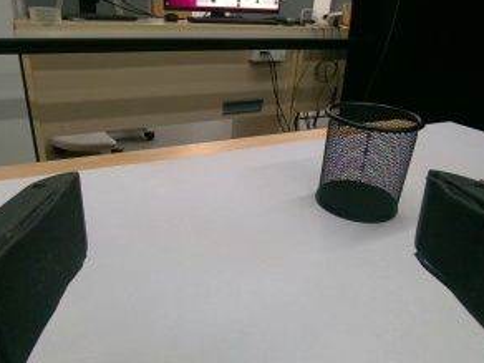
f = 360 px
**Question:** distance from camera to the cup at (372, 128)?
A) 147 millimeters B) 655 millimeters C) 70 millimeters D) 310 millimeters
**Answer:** D

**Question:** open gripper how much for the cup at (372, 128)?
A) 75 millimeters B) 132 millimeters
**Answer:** A

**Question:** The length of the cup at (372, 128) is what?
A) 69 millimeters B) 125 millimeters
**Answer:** B

